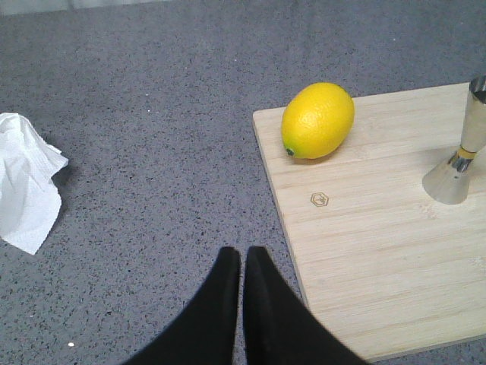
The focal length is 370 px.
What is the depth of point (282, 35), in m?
0.590
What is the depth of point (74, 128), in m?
0.460
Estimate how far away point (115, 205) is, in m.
0.385
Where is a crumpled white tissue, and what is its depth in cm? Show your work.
Location: (26, 182)
Edge pixels: (34, 128), (34, 254)
Span in the image = 254 - 128 = 126 px
Real span ~ 13.4 cm
Depth = focal length * real span / span in the image = 370 * 13.4 / 126 = 39.3 cm
